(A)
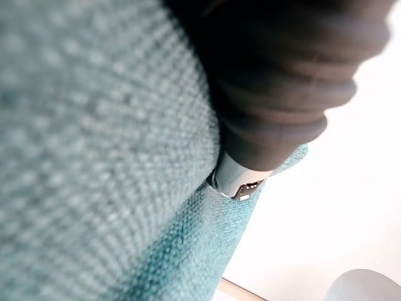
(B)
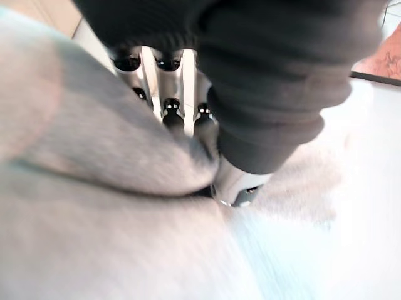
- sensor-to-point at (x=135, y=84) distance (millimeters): 115
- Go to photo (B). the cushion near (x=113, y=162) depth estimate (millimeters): 90
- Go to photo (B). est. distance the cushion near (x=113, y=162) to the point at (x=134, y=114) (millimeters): 26
